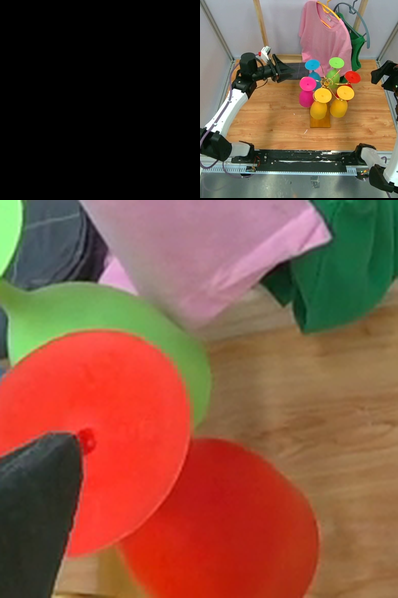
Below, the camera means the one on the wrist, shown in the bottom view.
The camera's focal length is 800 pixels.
Need depth of the grey cloth @ (66, 243) from the camera. Report lengths in mm. Reply in plain English. Answer: Close to 701 mm.
How much more remote from the camera is the spot at pixel (385, 364) than the spot at pixel (168, 541), in mm? Reply in plain English. Answer: I'd say 264 mm.
What's the z-distance of the spot at pixel (97, 439) from the camera, in mm? Reply in plain English. Answer: Approximately 261 mm.
For the spot at pixel (37, 229) and the spot at pixel (99, 395), whose distance to the camera is larger? Reply in plain English. Answer: The spot at pixel (37, 229).
Guess how far the spot at pixel (388, 223) is from the lens. Report lengths in mm. Reply in plain English. Answer: It's roughly 479 mm from the lens.
Give me the depth of the spot at pixel (72, 442). Report lengths in mm. Reply in plain English. Answer: 158 mm or so.
